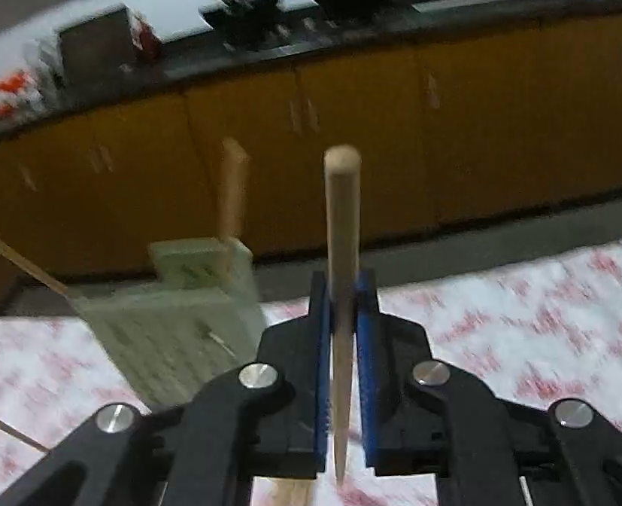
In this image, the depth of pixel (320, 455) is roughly 7.2 centimeters.
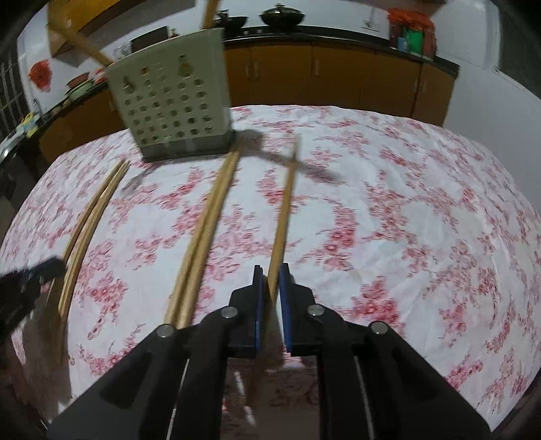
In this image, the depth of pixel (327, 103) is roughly 119.2 centimeters.
